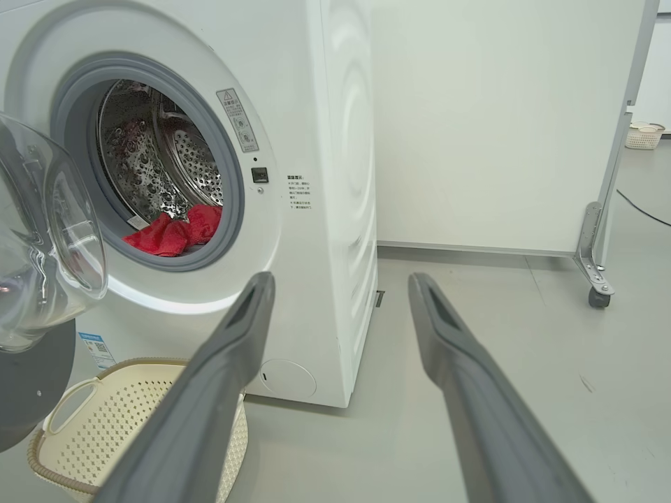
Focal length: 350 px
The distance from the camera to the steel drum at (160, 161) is 72.7 cm.
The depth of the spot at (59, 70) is 48.2 cm.
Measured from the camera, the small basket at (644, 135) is 217.3 cm away.
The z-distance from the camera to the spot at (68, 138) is 53.2 cm.
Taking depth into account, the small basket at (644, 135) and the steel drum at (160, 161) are 276.6 cm apart.
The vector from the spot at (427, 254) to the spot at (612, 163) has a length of 53.6 cm.
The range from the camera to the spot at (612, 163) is 85.8 cm.
